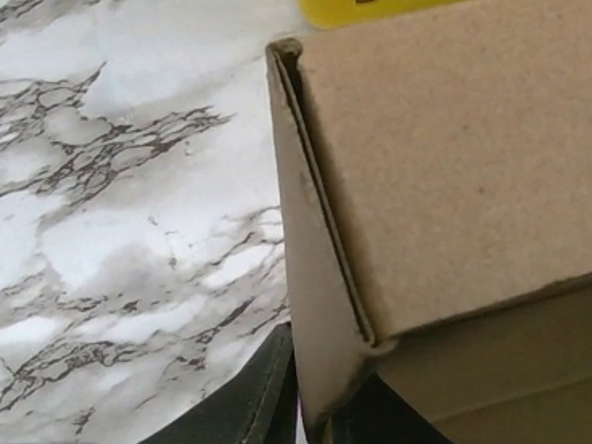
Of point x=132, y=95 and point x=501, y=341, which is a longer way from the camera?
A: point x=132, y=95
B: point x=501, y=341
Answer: A: point x=132, y=95
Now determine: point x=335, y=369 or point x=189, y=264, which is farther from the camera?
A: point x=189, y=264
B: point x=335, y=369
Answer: A: point x=189, y=264
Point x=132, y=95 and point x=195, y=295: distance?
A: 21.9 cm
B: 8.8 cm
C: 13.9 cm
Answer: B: 8.8 cm
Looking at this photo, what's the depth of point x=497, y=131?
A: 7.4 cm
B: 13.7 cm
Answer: A: 7.4 cm
